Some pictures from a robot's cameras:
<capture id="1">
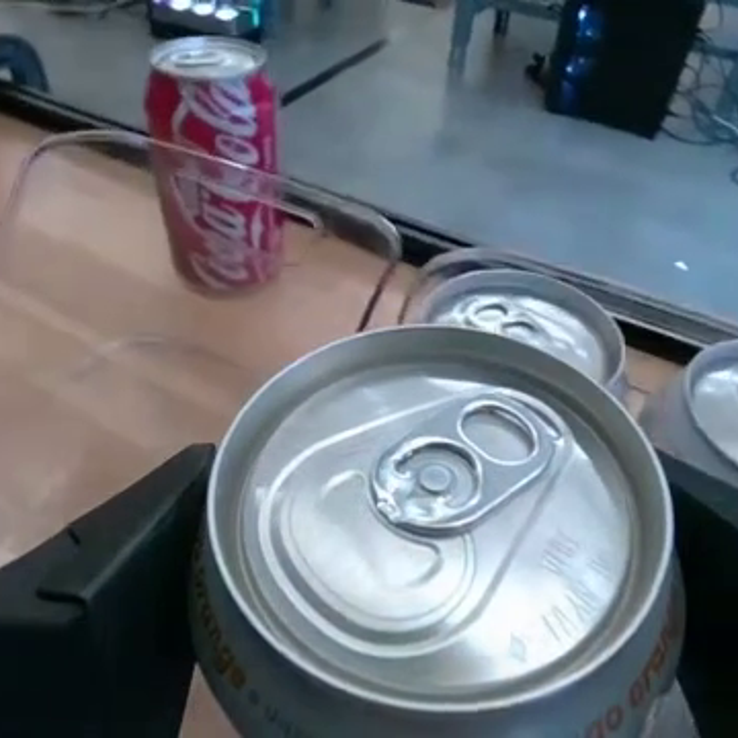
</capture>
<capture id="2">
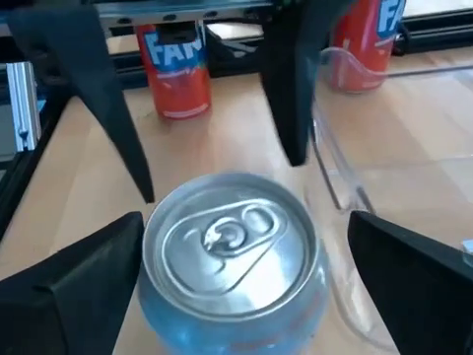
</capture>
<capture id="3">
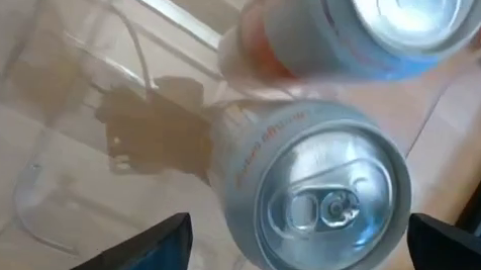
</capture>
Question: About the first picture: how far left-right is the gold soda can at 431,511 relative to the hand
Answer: Close to 0.5 cm left.

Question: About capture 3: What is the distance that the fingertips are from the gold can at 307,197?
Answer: Something like 1.1 cm.

